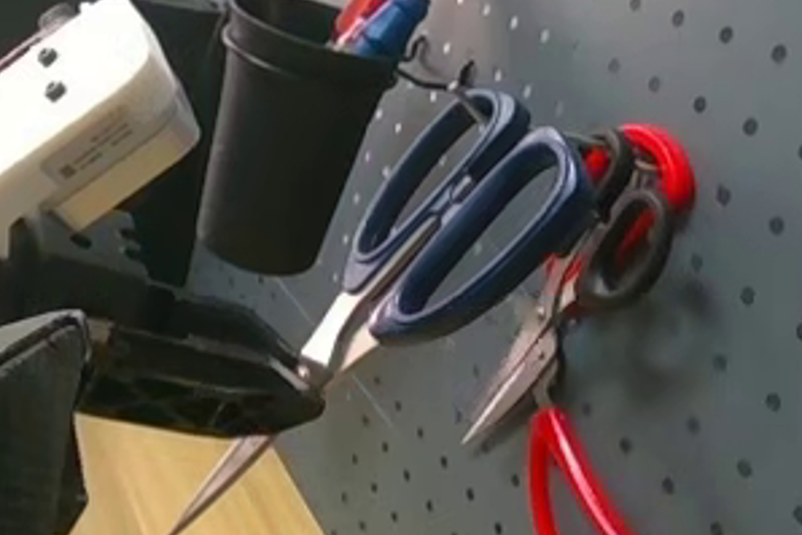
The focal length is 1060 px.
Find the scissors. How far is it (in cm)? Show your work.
Location: (361, 318)
Edges: (305, 380), (552, 133)
Size in pixels = sqrt((552 - 305)^2 + (380 - 133)^2) = 349 px
Actual size ≈ 9.9 cm
Distance = focal length * actual size / size in pixels = 1060 * 9.9 / 349 = 30.1 cm
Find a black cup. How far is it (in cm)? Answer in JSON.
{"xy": [297, 106], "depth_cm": 46.0}
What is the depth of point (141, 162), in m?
0.24
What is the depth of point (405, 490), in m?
0.51
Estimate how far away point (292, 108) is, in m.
0.46
